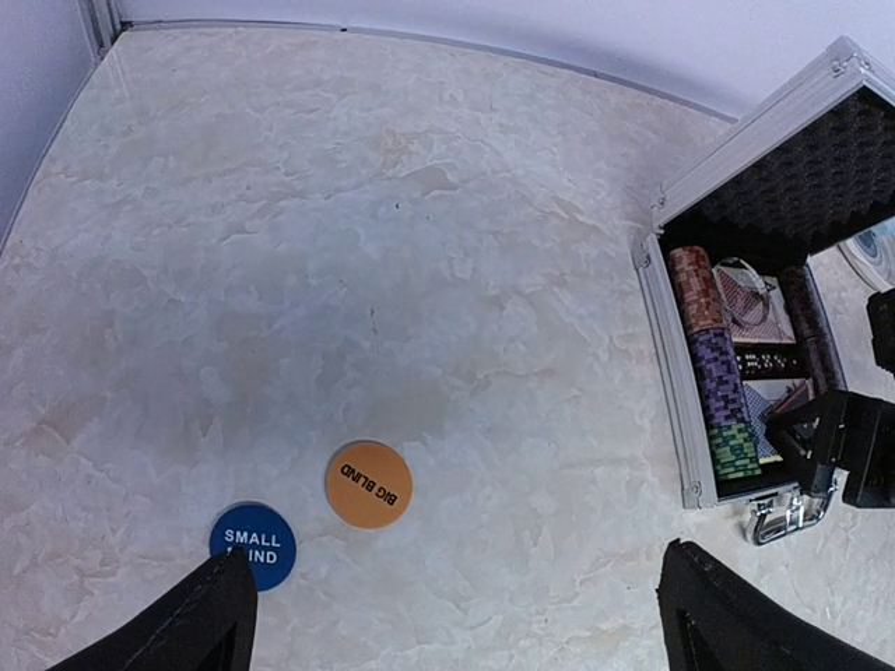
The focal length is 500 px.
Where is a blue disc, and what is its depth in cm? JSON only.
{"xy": [253, 527], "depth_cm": 24.2}
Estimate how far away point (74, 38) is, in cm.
34.2
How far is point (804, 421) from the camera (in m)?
0.268
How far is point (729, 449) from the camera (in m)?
0.285
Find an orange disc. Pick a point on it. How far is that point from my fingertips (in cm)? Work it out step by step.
Where the fingertips would meet: at (454, 580), depth: about 9.4 cm
Orange disc: at (368, 475), depth: about 26.8 cm
Ahead = object depth - fingertip depth = 26.8 - 9.4 = 17.4 cm
Right of the fingertips: about -4.6 cm
Down from the fingertips: about 2.8 cm
Total distance = sqrt(ahead^2 + right^2 + down^2) = sqrt(17.4^2 + (-4.6)^2 + 2.8^2) = 18.2 cm
